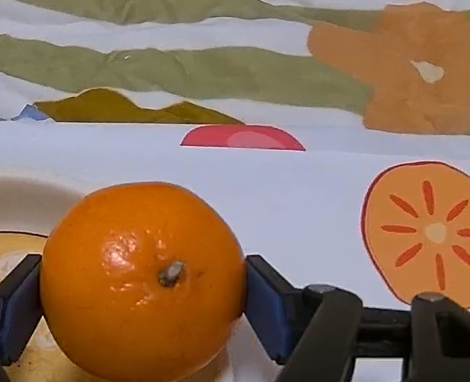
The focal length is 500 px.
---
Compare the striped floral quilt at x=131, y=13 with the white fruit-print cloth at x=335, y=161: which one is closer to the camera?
white fruit-print cloth
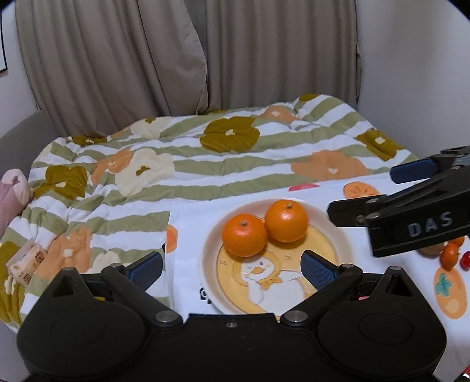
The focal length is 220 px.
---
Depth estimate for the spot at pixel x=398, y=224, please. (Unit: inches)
3.0
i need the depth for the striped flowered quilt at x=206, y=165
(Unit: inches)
31.3
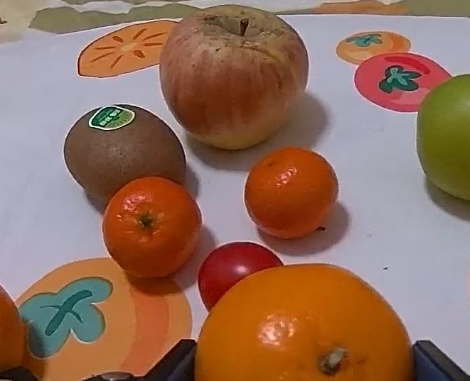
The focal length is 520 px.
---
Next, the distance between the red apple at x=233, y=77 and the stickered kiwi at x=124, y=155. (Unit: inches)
2.2
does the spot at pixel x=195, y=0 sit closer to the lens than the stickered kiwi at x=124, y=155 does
Nope.
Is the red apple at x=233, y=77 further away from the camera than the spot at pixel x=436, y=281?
Yep.
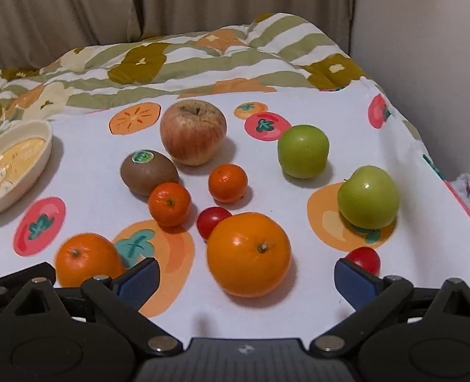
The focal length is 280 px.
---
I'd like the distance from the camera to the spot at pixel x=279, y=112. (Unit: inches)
14.6
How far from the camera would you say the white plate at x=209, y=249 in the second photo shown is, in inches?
10.9
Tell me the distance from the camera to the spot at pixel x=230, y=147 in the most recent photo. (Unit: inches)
12.9
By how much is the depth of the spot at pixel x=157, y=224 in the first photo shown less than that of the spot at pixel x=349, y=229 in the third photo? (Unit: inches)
3.6
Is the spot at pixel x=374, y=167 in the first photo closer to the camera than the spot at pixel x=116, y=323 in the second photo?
Nope.
